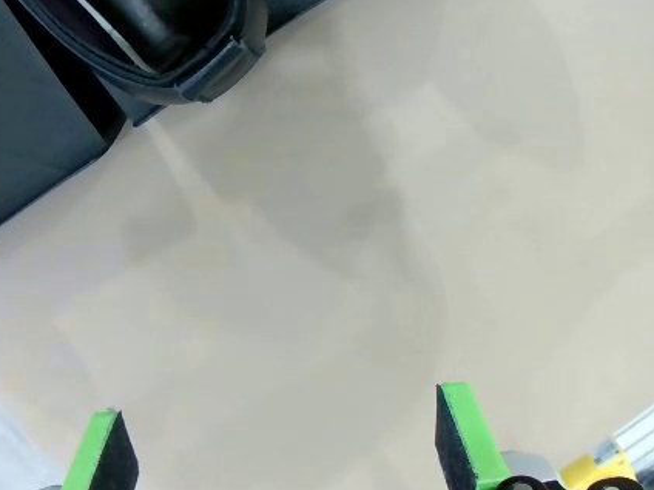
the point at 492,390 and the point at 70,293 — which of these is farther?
the point at 492,390

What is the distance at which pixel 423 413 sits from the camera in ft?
1.229

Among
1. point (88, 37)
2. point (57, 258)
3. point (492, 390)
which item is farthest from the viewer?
point (492, 390)

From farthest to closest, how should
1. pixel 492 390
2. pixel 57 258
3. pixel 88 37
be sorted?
pixel 492 390 → pixel 57 258 → pixel 88 37

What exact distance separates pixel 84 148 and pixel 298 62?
0.419 feet

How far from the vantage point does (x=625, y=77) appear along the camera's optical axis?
313mm

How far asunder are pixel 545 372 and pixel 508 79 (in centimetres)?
20.1

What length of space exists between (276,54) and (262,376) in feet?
0.668

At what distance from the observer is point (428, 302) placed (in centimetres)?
35.0

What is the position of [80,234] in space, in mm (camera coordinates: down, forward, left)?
(-7, 327, 154)

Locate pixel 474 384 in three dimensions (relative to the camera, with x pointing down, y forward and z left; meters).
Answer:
(0.095, 0.370, -0.103)

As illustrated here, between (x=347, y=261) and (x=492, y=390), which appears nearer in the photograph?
(x=347, y=261)

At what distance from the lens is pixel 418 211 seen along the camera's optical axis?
33.3 centimetres

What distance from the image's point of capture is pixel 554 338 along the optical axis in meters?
0.363

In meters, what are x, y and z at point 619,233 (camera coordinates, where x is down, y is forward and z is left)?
(-0.008, 0.343, -0.197)

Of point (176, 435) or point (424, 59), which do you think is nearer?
point (424, 59)

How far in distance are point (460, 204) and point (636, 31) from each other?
0.545ft

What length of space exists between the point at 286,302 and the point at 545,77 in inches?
8.34

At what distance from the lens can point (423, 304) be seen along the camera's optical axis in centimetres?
35.1

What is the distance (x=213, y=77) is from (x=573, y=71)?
0.249m

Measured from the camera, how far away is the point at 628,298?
357 mm

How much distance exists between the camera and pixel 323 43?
0.302 m

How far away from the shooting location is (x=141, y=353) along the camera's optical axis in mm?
352
